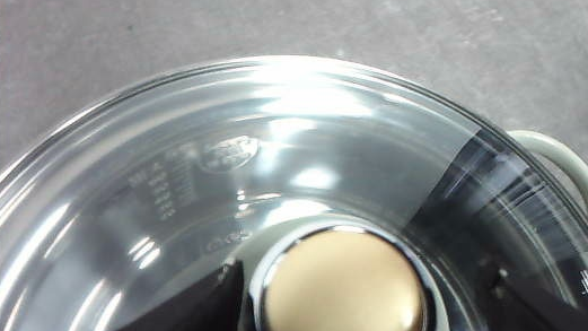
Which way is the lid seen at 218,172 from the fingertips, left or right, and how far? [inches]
left: 2.4
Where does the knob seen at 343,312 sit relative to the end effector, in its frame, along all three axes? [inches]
left: 0.2, then down: 0.1, then back: 0.5
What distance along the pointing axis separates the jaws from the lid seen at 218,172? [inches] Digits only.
3.7
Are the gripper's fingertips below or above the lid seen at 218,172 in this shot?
below
